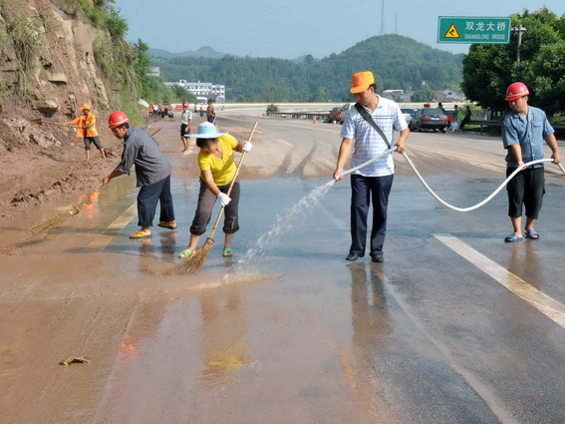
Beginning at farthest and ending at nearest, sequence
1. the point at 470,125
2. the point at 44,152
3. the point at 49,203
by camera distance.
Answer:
the point at 470,125 > the point at 44,152 > the point at 49,203

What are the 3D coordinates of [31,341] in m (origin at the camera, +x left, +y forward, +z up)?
(1.71, 4.91, -0.88)

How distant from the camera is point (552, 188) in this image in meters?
12.8

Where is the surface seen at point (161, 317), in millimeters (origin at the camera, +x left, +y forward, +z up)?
(912, 5418, -799)

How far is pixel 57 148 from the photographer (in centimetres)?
2039

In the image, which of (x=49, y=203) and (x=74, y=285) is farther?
(x=49, y=203)

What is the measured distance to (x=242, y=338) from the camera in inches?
194

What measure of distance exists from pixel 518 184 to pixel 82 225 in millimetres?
5667

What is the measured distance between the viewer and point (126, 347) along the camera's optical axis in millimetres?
4744

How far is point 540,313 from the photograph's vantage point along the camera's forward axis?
538 centimetres

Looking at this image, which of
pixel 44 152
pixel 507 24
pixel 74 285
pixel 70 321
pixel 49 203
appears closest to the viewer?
pixel 70 321

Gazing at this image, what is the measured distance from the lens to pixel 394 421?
3.59 meters

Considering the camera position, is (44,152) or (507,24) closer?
(44,152)

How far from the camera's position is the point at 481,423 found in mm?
3551

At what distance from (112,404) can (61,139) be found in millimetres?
19192

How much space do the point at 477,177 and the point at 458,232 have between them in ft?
22.7

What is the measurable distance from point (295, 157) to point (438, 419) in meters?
16.5

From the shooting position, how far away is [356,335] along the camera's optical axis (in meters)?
4.95

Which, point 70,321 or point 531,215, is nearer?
point 70,321

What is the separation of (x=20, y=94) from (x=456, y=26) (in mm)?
25916

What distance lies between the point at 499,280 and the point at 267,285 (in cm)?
208

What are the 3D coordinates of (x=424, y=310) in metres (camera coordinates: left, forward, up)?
(-1.10, 5.52, -0.76)

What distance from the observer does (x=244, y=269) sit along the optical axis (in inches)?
276
